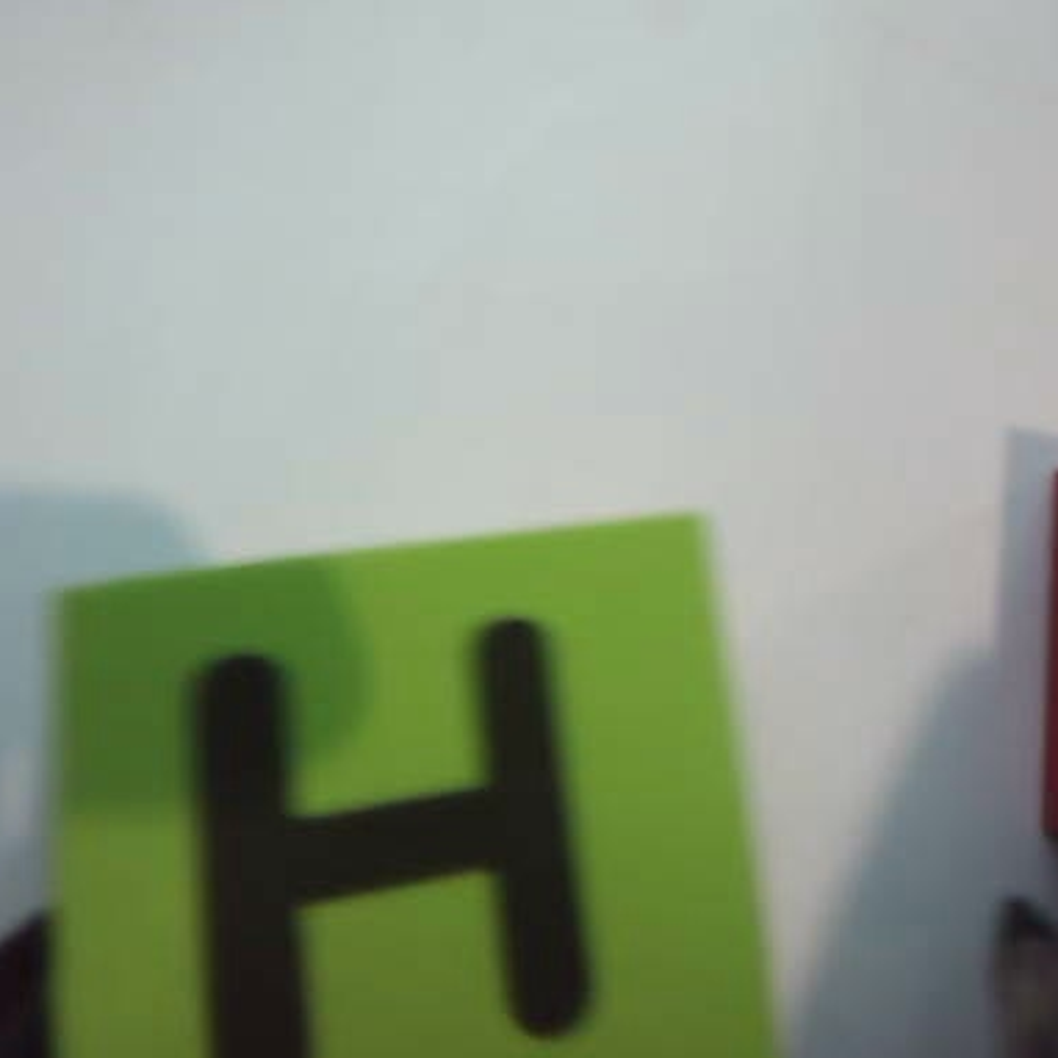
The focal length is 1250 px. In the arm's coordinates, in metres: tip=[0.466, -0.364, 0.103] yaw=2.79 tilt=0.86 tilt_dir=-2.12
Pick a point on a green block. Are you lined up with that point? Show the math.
Green block: pixel (422, 688)
Spot straight below the gripper: (540, 944)
Gap right in the picture: about -0.010 m
Gap up in the picture: about 0.019 m
Picture right, in the arm's axes = (cos(yaw), sin(yaw)) = (cos(2.79), sin(2.79)) = (-0.939, 0.344)
Picture up, in the arm's axes = (-sin(yaw), cos(yaw)) = (-0.344, -0.939)
Move = gap right * picture right + gap up * picture up = -0.010 * (-0.939, 0.344) + 0.019 * (-0.344, -0.939) = (0.003, -0.021) m
Goal = tip + move = (0.466, -0.364) + (0.003, -0.021) = (0.469, -0.385) m
Length of the move = sqrt(0.003^2 + (-0.021)^2) = 0.021 m
Lined up (within 0.02 m)? 0.021 >= 0.02, so no
